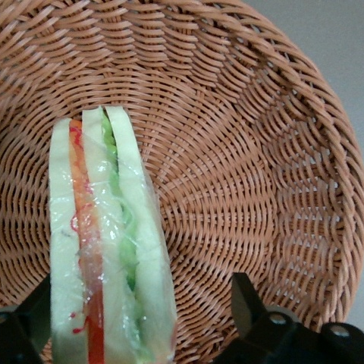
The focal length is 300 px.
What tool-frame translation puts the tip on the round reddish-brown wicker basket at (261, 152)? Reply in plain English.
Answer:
It's 0.077 metres to the right, 0.068 metres up and 0.059 metres forward.
